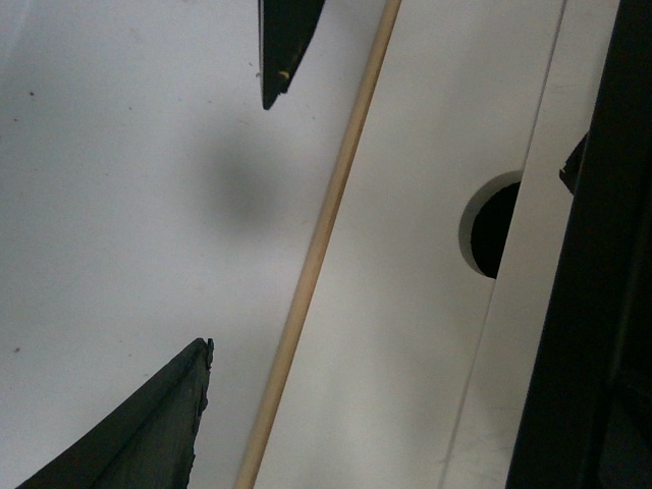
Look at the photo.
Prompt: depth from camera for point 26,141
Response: 156 mm

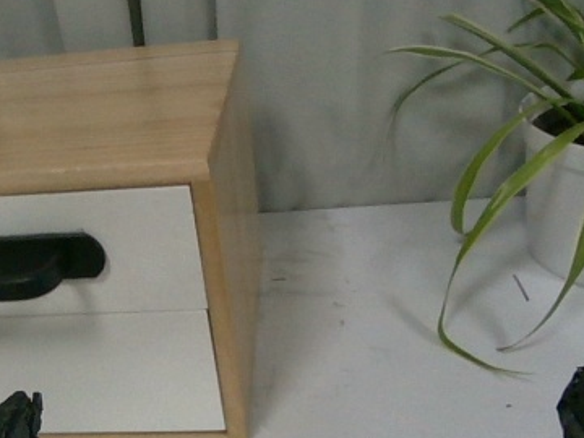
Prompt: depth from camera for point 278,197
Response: 708 mm

